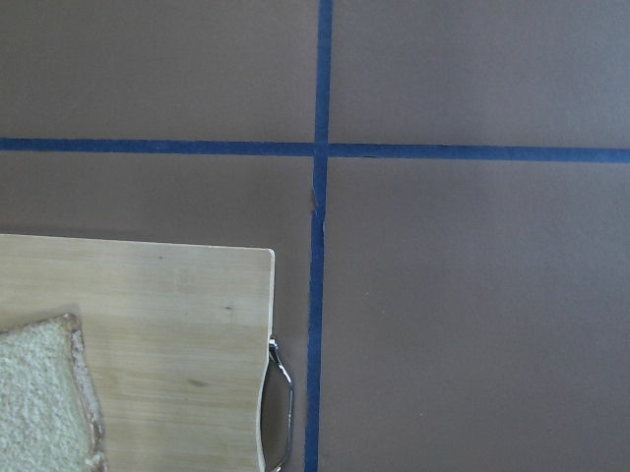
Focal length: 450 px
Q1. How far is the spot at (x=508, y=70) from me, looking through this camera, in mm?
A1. 330 mm

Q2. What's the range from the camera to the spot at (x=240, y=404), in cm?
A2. 32.7 cm

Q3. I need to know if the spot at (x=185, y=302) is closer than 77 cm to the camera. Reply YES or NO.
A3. YES

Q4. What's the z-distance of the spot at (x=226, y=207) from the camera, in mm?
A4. 342 mm

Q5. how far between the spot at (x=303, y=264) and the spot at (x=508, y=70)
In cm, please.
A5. 20.5 cm

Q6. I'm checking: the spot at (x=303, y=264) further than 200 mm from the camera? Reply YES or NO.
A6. YES

